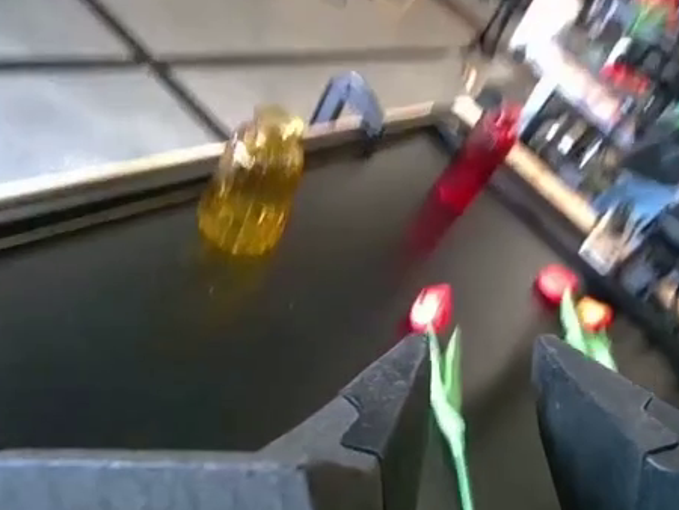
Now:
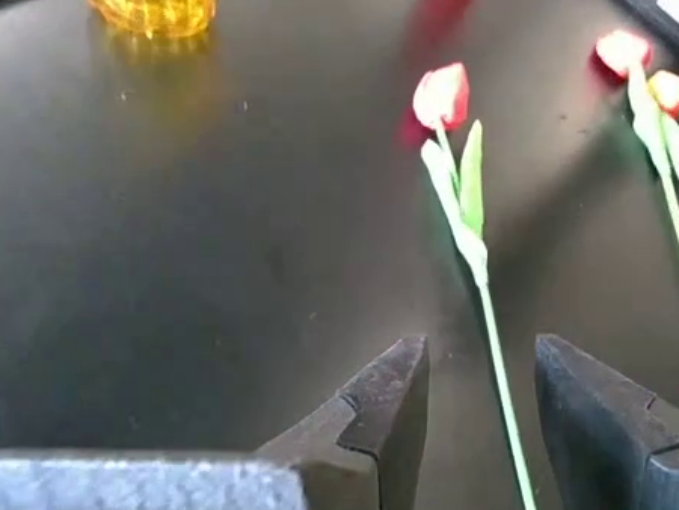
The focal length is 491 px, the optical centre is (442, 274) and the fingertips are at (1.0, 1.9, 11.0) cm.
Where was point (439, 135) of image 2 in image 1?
[430, 334]
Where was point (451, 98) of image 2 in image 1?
[440, 309]
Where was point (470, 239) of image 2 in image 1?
[451, 416]
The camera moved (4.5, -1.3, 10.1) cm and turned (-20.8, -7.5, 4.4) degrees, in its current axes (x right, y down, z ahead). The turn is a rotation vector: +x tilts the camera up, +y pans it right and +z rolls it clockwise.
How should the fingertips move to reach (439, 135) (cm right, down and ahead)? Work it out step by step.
Same point in image 1: (430, 334)
Lens distortion: small
With the camera's turn undone = (430, 334) rotated by (20.8, 7.5, -4.4) degrees = (493, 151)
Disparity in x = 493 - 439 = 54 px
Pixels from centre = 493 - 442 = 51 px
Depth = (focal length * move right - pixels from centre * move ahead) / disparity = (491 * 4.5 - 51 * 10.1) / 54 = (2209.5 - 515.1) / 54 = 1694.4 / 54 = 31.4 cm
Right of the camera = (x - centre x) * depth / focal length = (439 - 442) * 31.4 / 491 = -0.2 cm
Down from the camera = (y - centre y) * depth / focal length = (135 - 274) * 31.4 / 491 = -8.9 cm
From the fingertips = (right, down, depth) - fingertips = (-0.2, -8.9, 31.4) - (1.0, 1.9, 11.0) = (-1.2, -10.8, 20.4) cm
Would the fingertips close on that exact spot? no
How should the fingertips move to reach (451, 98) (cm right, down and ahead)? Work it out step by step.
Same point in image 1: (440, 309)
Lens distortion: small
With the camera's turn undone = (440, 309) rotated by (20.8, 7.5, -4.4) degrees = (502, 123)
Disparity in x = 502 - 451 = 51 px
Pixels from centre = 502 - 442 = 60 px
Depth = (focal length * move right - pixels from centre * move ahead) / disparity = (491 * 4.5 - 60 * 10.1) / 51 = (2209.5 - 606) / 51 = 1603.5 / 51 = 31.4 cm
Right of the camera = (x - centre x) * depth / focal length = (451 - 442) * 31.4 / 491 = 0.6 cm
Down from the camera = (y - centre y) * depth / focal length = (98 - 274) * 31.4 / 491 = -11.3 cm
From the fingertips = (right, down, depth) - fingertips = (0.6, -11.3, 31.4) - (1.0, 1.9, 11.0) = (-0.4, -13.2, 20.4) cm
Would the fingertips close on that exact spot? no
